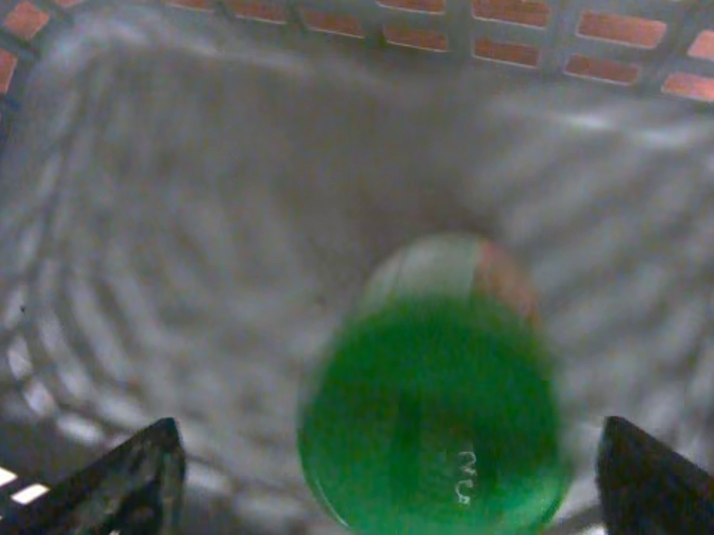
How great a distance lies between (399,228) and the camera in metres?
0.213

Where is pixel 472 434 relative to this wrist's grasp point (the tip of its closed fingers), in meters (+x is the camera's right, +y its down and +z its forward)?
(0.017, 0.000, 0.003)

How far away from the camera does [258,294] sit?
229mm

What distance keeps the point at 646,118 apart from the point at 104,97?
0.257 metres

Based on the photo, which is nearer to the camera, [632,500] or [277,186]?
[632,500]

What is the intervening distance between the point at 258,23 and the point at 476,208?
0.130 m

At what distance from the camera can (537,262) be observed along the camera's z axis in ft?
0.648

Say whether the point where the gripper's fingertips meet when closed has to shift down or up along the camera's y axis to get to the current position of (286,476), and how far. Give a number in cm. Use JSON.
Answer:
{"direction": "down", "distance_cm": 6.0}

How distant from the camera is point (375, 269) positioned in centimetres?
21.5

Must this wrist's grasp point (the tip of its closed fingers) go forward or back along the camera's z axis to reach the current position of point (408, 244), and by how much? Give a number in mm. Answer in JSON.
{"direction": "forward", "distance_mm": 117}

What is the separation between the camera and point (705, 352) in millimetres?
179

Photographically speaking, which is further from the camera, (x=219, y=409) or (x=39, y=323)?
(x=39, y=323)

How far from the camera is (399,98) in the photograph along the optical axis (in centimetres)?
21.5

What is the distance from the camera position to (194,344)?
236mm

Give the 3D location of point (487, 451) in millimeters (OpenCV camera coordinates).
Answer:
(27, 38, 97)

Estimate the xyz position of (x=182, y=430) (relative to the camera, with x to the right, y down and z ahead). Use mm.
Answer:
(-82, 77, 235)

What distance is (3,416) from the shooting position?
0.257 meters

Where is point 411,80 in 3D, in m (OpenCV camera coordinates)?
(0.025, -0.083, 0.214)

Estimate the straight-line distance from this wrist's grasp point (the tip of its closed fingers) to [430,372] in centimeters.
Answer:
1.6

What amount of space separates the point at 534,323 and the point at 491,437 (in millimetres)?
111

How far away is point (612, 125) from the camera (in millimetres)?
191

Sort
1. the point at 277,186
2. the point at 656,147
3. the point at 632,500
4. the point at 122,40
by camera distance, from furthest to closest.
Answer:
the point at 122,40 → the point at 277,186 → the point at 656,147 → the point at 632,500

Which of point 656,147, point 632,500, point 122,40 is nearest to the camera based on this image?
point 632,500

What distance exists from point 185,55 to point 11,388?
7.52 inches

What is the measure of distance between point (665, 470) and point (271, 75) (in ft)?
0.726

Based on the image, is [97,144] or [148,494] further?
[97,144]

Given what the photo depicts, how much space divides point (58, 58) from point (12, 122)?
40mm
